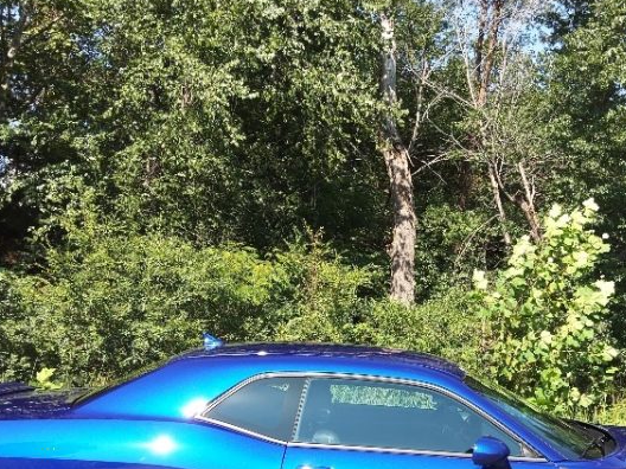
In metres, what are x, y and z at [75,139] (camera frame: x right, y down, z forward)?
(-4.00, -1.60, 15.20)

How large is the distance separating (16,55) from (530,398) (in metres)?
13.5

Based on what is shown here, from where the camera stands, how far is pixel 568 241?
8157 mm

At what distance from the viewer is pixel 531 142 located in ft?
52.6

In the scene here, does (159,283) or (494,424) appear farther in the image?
(159,283)

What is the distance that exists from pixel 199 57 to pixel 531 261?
6778mm

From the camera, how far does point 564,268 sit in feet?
26.9

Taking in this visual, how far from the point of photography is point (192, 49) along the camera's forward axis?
13.2m

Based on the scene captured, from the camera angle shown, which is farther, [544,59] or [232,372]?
[544,59]

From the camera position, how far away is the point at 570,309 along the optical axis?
8081 mm

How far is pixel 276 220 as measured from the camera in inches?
607

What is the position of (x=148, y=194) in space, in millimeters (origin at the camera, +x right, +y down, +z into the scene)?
(-2567, -612, 13993)

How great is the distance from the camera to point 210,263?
34.2 ft

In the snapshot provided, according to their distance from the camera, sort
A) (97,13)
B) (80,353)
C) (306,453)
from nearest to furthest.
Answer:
(306,453) < (80,353) < (97,13)

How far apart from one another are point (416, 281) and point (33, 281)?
8.67 m

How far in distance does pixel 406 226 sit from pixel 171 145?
237 inches

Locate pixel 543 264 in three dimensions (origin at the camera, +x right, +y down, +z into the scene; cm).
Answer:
(222, 29, 828)

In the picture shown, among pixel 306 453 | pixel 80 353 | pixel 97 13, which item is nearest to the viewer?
pixel 306 453

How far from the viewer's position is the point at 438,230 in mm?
17973

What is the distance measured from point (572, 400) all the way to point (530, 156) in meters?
8.98

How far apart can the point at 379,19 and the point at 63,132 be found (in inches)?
231

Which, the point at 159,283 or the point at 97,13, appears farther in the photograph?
the point at 97,13

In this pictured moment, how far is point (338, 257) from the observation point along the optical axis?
1256 cm
